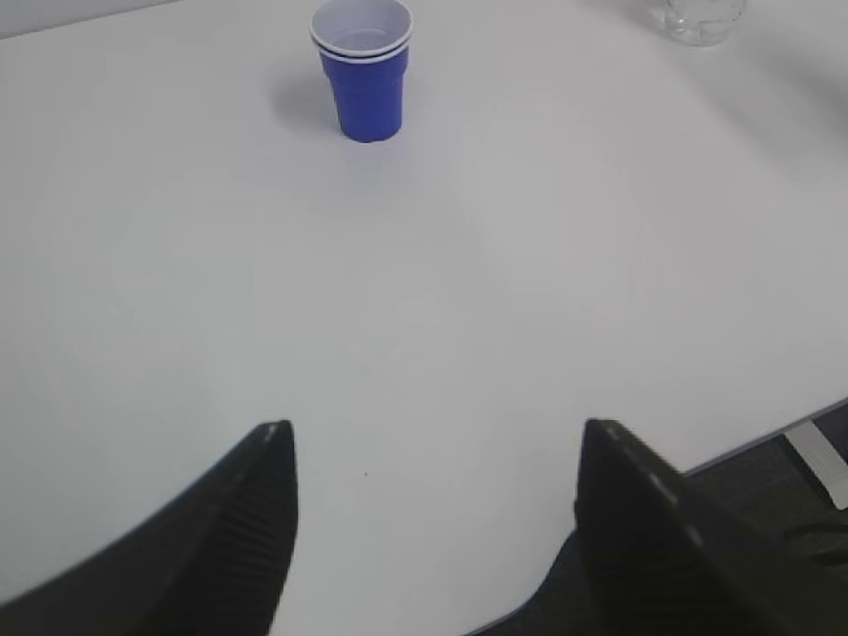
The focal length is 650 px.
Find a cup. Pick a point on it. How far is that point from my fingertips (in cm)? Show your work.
Where the fingertips would meet: pixel (436, 467), depth: about 12.0 cm
Cup: pixel (362, 69), depth: about 44.3 cm
Ahead = object depth - fingertip depth = 44.3 - 12.0 = 32.3 cm
Right of the fingertips: about -4.4 cm
Down from the fingertips: about -18.5 cm
Total distance = sqrt(ahead^2 + right^2 + down^2) = sqrt(32.3^2 + (-4.4)^2 + (-18.5)^2) = 37.5 cm
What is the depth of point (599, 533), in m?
0.107
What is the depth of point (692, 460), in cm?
36.5
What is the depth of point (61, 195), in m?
0.477
